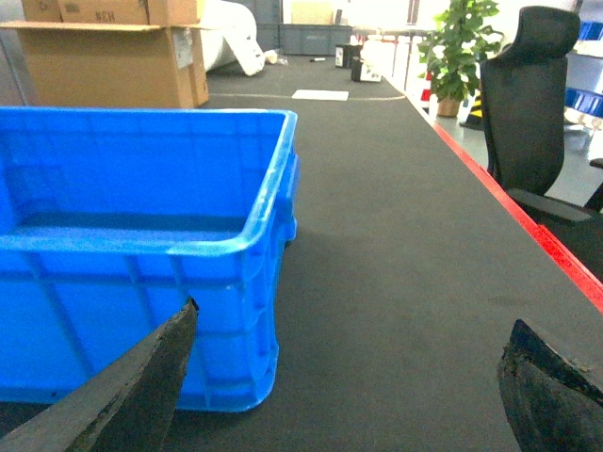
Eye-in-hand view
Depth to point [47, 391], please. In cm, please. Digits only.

30.1

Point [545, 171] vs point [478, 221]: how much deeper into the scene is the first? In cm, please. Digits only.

81.5

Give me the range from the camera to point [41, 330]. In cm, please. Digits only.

26.2

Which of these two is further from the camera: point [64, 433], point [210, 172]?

point [210, 172]

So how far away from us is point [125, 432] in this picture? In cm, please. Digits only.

7.0

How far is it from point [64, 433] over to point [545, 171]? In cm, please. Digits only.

168.2

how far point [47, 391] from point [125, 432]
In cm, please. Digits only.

30.3

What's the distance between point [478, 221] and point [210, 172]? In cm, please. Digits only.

42.6

